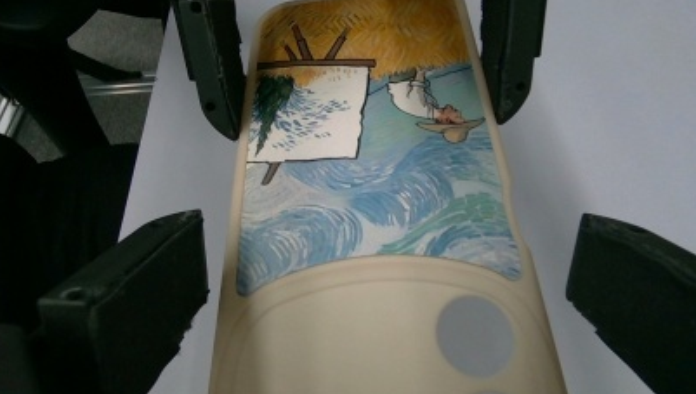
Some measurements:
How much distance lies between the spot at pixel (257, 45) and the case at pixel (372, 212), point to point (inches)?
2.9 inches

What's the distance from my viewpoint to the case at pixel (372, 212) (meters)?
0.100 meters

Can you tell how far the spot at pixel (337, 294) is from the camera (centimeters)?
9.2 centimeters

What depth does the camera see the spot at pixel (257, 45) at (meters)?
0.130 meters

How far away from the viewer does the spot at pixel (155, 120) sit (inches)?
11.6 inches

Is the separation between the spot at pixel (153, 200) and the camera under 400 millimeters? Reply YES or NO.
YES

